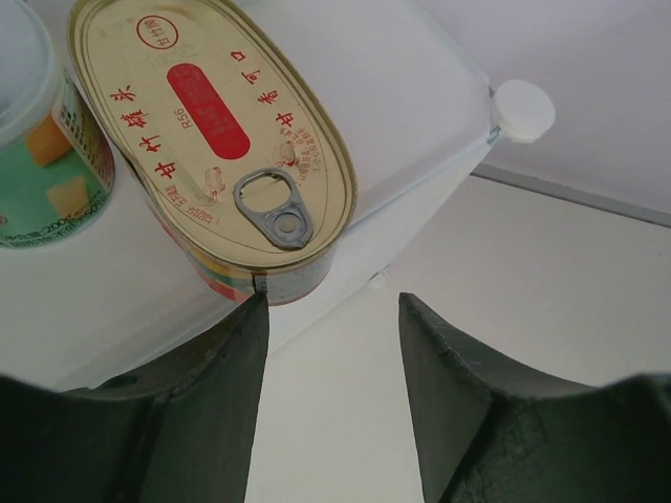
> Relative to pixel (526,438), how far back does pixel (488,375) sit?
2.3 cm
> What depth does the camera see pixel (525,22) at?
40.5 cm
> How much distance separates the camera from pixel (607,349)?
54.2 cm
